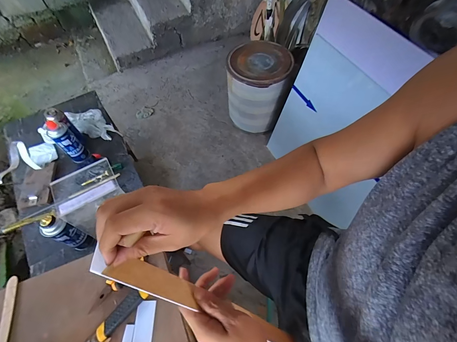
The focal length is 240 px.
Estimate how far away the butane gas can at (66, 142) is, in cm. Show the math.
Edges: (47, 120), (84, 161)
Actual size: about 20.2 cm
Size in the image = sqrt((84 - 47)^2 + (161 - 120)^2) = 55 px
Distance = focal length * actual size / size in the image = 240 * 20.2 / 55 = 88.1 cm
